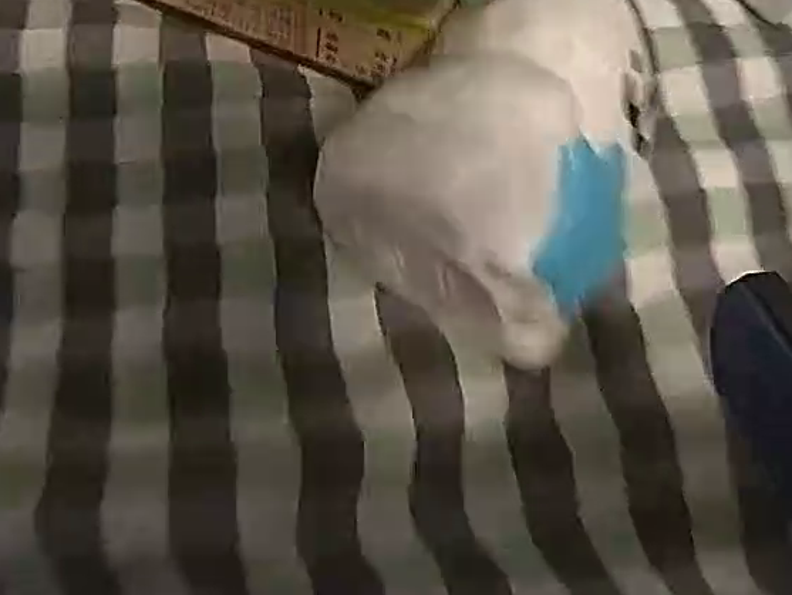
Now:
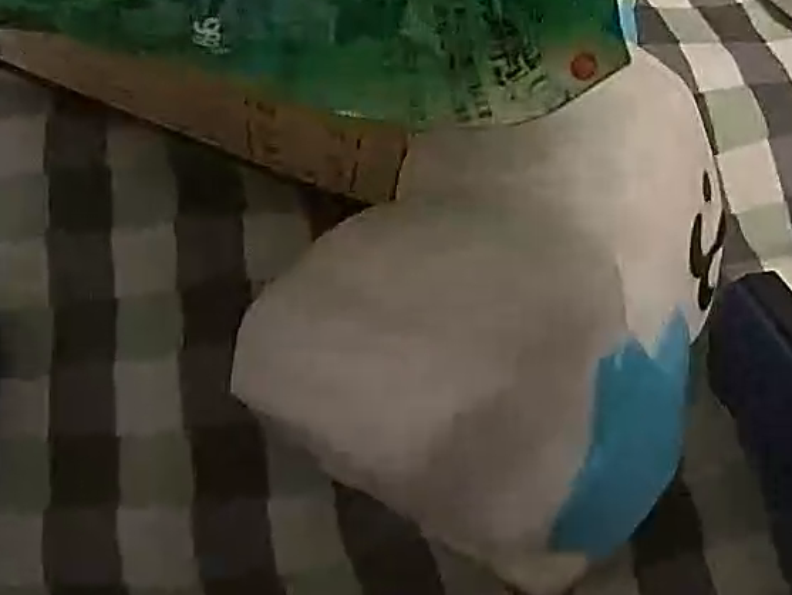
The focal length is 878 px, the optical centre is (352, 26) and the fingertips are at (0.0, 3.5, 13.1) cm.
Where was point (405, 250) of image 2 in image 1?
[439, 91]
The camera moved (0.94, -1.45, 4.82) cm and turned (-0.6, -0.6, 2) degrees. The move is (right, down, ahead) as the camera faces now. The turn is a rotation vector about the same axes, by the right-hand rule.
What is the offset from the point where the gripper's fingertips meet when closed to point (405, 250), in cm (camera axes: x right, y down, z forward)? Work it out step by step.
In image 1: (439, 91)
Lens distortion: small
Without the rotation = (439, 91) rotated by (0.6, 0.6, -2) degrees = (450, 79)
Shift in y = 79 - 250 = -171 px
Pixels from centre = 79 - 26 = 53 px
Depth = (focal length × move down - pixels from centre × move ahead) / shift = (878 × (-1.45) - 53 × 4.82) / (-171) = (-1273.1 - 255.46) / (-171) = -1528.56 / (-171) = 8.9 cm
Right of the camera = (x - centre x) × depth / focal length = (405 - 352) × 8.9 / 878 = 0.5 cm
Down from the camera = (y - centre y) × depth / focal length = (250 - 26) × 8.9 / 878 = 2.3 cm
Offset = (right, down, depth) - fingertips = (0.5, 2.3, 8.9) - (0.0, 3.5, 13.1) = (0.5, -1.2, -4.2) cm
Between the fingers? no
